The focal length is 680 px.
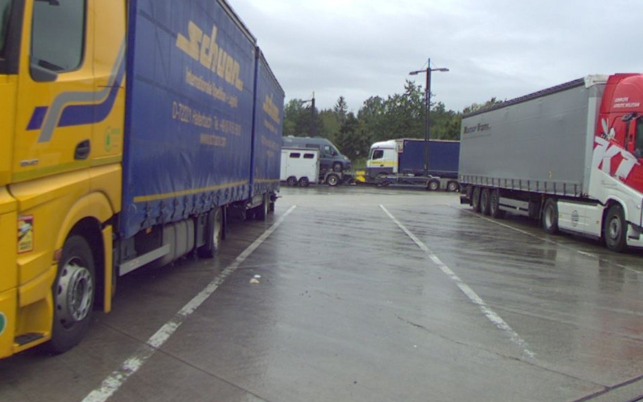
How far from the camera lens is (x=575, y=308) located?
8.53 m

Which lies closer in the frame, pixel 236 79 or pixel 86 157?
pixel 86 157

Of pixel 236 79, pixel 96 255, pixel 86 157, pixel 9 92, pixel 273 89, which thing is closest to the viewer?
pixel 9 92

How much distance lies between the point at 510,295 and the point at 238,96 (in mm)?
5658

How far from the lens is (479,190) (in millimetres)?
27814

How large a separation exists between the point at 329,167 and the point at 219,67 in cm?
4160

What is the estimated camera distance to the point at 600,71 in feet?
56.0

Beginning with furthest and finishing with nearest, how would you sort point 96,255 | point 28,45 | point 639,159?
point 639,159, point 96,255, point 28,45

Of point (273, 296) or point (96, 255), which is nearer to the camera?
point (96, 255)

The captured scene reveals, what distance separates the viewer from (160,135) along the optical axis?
23.6 feet

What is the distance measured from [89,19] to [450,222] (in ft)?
56.3

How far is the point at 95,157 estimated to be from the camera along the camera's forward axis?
554 cm

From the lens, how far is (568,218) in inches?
731

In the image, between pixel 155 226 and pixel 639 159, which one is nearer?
pixel 155 226

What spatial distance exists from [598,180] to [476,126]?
1183 centimetres

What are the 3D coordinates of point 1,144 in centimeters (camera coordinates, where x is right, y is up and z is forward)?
(-203, 35, 416)

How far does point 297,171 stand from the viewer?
4797 cm

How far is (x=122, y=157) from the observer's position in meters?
6.14

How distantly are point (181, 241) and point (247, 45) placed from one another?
5012 mm

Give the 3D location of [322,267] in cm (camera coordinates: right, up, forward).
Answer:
(0, -100, 1070)

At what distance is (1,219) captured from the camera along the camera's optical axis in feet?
13.9

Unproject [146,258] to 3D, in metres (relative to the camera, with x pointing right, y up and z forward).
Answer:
(-1.89, -0.60, 7.23)

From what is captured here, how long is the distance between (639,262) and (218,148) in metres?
8.37
